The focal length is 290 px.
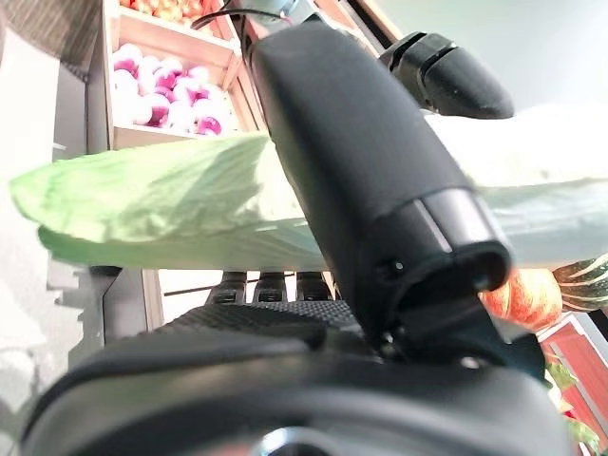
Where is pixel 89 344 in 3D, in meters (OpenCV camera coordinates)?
(-0.451, 0.262, 0.618)

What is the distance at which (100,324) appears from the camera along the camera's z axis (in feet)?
2.131

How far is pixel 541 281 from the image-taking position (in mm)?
421

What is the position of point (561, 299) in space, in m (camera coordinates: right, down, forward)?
(0.398, 0.118, 0.435)

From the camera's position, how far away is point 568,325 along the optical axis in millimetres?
520

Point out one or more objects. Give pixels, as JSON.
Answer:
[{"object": "leaves", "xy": [162, 210]}]

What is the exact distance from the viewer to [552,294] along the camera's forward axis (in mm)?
424

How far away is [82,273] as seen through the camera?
2.228 ft

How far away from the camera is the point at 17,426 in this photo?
47.8cm

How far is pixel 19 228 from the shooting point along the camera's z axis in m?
0.633

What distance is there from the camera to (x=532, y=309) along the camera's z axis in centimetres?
42.2
